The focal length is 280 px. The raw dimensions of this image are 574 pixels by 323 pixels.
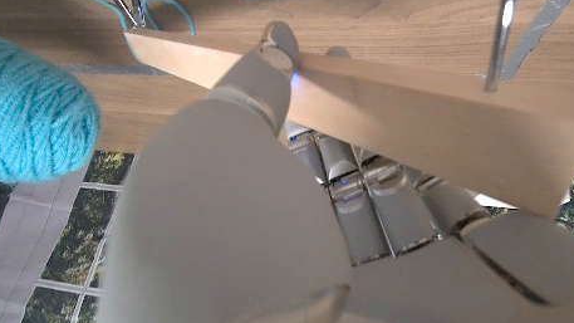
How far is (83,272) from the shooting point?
610 millimetres

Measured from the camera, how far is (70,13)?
35.0 cm

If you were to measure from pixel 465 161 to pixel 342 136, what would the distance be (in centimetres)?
5.1

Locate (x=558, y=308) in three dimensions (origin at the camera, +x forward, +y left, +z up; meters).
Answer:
(0.042, -0.048, -0.024)

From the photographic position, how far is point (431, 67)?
0.298 metres

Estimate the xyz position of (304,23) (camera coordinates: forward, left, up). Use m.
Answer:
(0.290, -0.020, 0.125)

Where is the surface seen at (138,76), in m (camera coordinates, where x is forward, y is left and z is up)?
(0.428, 0.200, 0.106)

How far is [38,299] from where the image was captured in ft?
1.998

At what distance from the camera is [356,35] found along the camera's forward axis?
0.288m

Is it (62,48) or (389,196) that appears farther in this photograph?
(62,48)

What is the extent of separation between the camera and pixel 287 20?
0.293m

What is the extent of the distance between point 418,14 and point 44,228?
2.696 feet

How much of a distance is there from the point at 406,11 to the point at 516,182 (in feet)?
0.737

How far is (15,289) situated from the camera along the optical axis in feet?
2.078

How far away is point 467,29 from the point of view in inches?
9.94

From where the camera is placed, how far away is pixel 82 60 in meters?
0.424

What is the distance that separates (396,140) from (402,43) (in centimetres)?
22.3

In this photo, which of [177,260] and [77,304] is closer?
[177,260]

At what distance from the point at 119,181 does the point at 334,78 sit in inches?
27.57

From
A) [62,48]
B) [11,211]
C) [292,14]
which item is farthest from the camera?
[11,211]

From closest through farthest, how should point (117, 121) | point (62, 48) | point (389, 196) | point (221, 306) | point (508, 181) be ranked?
point (221, 306) → point (508, 181) → point (389, 196) → point (62, 48) → point (117, 121)

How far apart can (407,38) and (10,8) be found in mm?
431
